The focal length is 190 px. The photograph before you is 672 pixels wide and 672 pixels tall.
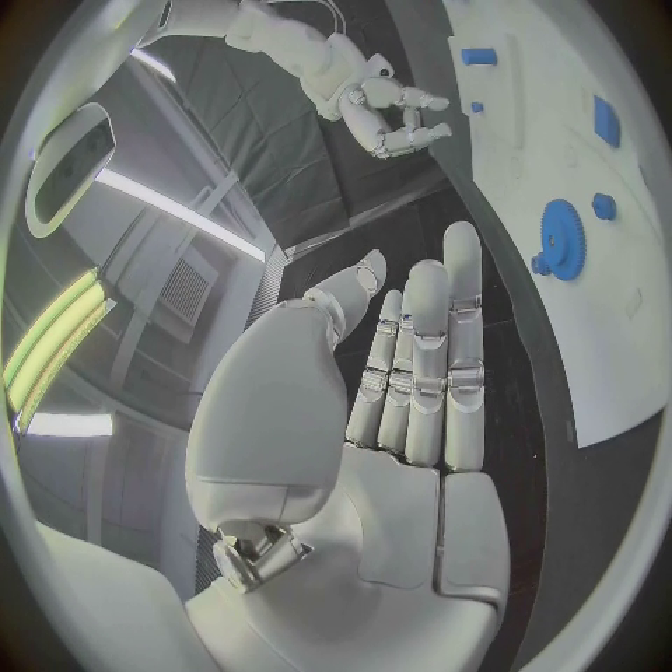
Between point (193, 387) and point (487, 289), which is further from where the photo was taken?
point (193, 387)

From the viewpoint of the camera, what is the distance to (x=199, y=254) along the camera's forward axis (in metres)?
1.597

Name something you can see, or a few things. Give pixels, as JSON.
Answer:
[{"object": "gear", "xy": [560, 235]}]

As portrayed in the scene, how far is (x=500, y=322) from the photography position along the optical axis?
0.586 m

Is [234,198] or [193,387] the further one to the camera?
[234,198]

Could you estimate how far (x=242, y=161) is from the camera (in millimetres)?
829

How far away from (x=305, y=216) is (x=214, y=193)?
3.782ft

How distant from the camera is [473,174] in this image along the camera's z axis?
25.1 centimetres

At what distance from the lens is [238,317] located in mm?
1553

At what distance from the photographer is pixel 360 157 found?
2.759 ft

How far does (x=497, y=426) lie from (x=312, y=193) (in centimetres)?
127.7

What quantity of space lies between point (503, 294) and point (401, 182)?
2.377ft

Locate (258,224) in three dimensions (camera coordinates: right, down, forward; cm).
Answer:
(-106.3, -117.0, 221.6)

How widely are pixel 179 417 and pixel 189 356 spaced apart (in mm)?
462

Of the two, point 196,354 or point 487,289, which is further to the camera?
point 196,354

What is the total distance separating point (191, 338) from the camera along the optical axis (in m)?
1.483

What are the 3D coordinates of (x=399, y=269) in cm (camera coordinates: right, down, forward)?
(27.9, -24.9, 84.4)

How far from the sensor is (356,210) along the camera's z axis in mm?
1102
